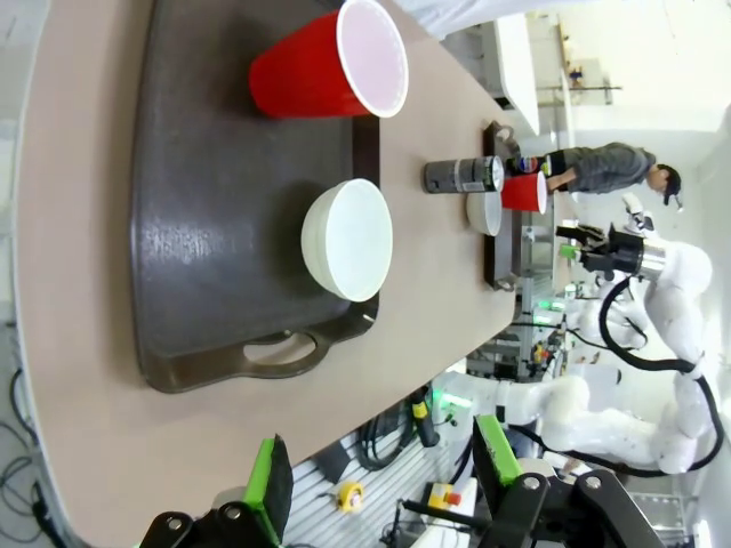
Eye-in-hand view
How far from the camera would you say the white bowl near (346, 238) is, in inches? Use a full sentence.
The white bowl near (346, 238) sits 14.2 in from the camera.
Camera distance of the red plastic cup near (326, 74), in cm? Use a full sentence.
The camera is separated from the red plastic cup near (326, 74) by 25.9 cm.
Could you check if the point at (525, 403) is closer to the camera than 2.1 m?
Yes.
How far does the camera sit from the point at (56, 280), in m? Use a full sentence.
Relative to the camera, the point at (56, 280) sits at a depth of 0.200 m.
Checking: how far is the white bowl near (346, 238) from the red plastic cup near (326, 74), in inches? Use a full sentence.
The vector from the white bowl near (346, 238) to the red plastic cup near (326, 74) has a length of 5.7 in.
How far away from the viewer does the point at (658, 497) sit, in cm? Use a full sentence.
The z-distance from the camera to the point at (658, 497) is 305.8 cm.
